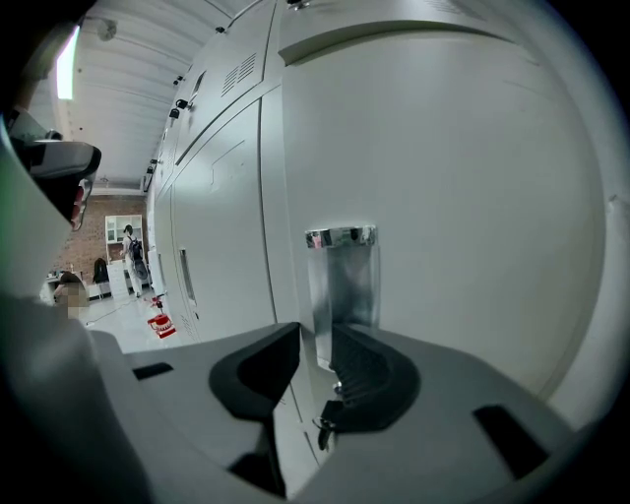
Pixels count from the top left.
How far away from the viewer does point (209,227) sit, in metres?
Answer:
0.158m
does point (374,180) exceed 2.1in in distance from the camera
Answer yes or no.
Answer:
yes
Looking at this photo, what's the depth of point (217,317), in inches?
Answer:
7.1in
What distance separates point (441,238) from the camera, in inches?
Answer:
2.6in
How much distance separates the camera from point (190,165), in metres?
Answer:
0.178m
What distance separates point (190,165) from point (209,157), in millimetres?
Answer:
72mm
